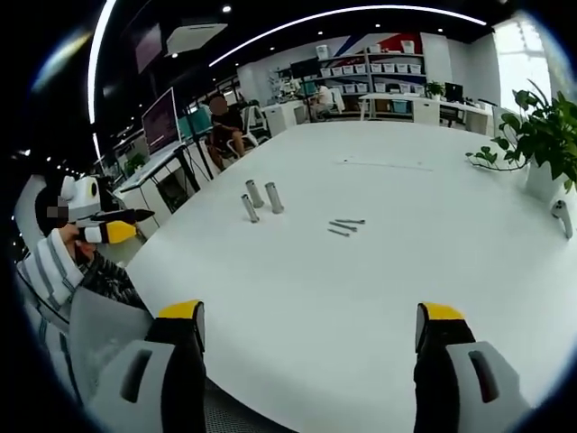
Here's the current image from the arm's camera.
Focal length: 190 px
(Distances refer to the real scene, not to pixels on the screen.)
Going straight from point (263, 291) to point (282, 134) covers ninety centimetres.
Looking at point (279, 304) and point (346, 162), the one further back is point (346, 162).
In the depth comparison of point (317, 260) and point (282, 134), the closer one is point (317, 260).
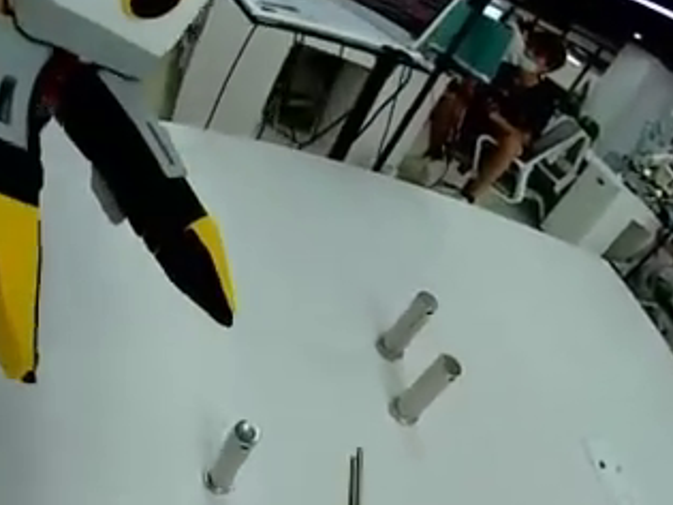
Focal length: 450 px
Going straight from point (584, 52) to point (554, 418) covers six hundred thirty-two centimetres.
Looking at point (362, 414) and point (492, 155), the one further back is point (492, 155).
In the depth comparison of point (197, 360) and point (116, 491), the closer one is point (116, 491).
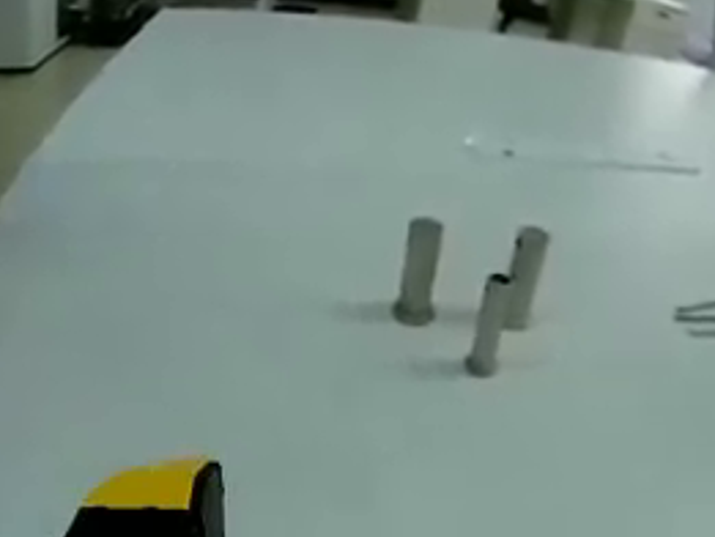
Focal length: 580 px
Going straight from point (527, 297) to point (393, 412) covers eleven centimetres.
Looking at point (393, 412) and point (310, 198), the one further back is point (310, 198).
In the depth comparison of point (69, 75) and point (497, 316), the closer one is point (497, 316).
